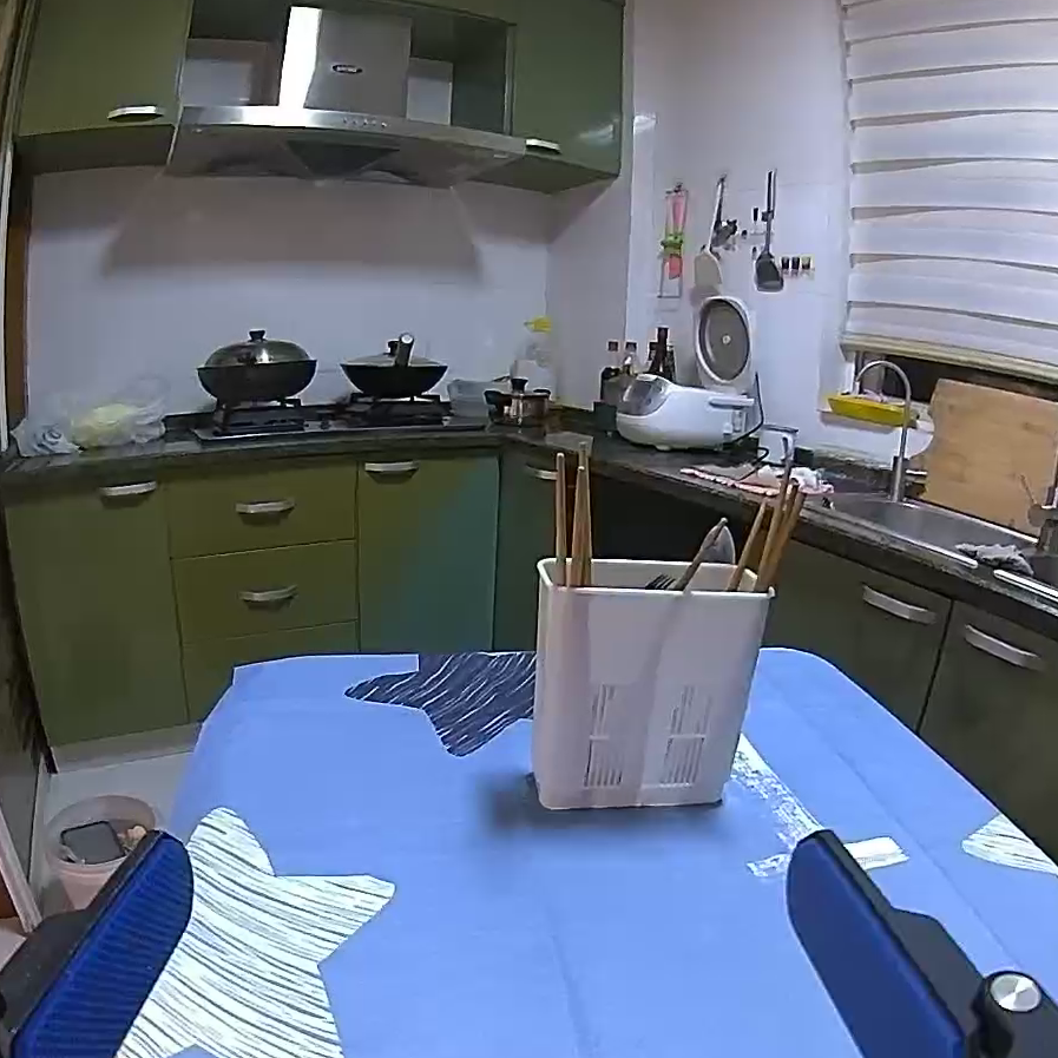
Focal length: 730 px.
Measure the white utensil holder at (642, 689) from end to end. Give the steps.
Physical size: about 16.5 cm
Endpoints: (646, 805), (655, 562)
Size in the image = sqrt((655 - 646)^2 + (805 - 562)^2) = 243 px
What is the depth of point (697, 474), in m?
1.347
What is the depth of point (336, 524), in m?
1.772
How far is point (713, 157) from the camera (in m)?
1.687
